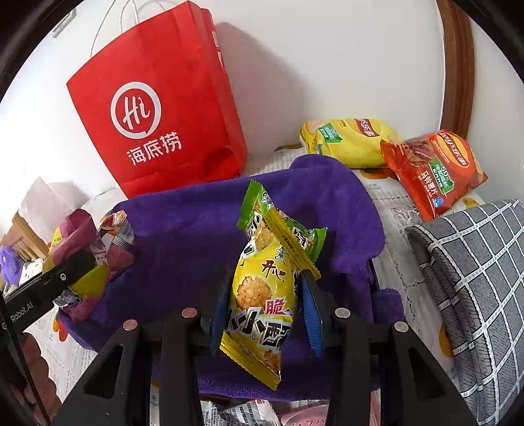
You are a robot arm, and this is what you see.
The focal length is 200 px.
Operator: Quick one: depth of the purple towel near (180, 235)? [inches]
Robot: About 8.9 inches
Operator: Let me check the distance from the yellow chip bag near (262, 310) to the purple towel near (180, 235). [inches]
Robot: About 6.7 inches
